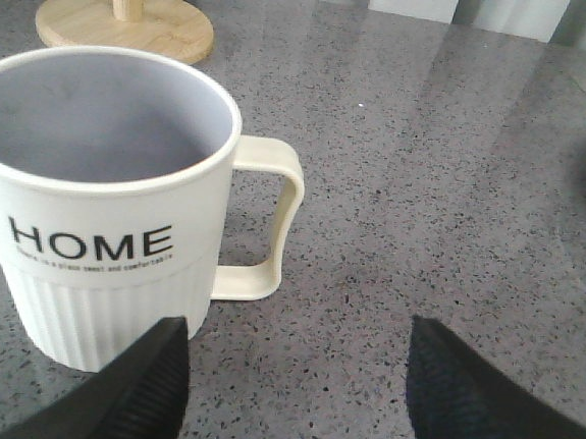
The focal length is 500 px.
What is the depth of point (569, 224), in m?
0.321
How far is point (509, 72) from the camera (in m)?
0.483
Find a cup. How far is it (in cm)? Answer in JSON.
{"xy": [110, 148], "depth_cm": 20.6}
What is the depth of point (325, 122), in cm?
35.8
